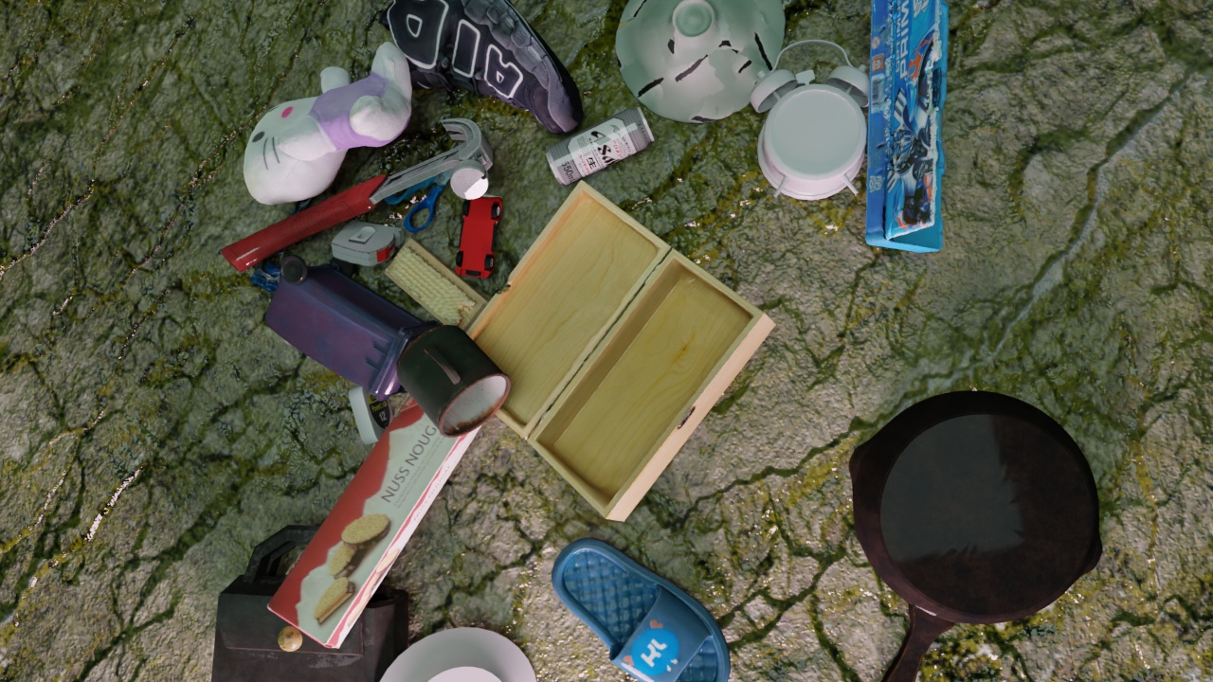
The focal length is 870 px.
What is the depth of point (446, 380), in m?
0.804
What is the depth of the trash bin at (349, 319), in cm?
90.8
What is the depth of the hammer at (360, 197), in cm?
91.0
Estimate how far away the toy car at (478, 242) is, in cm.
92.2
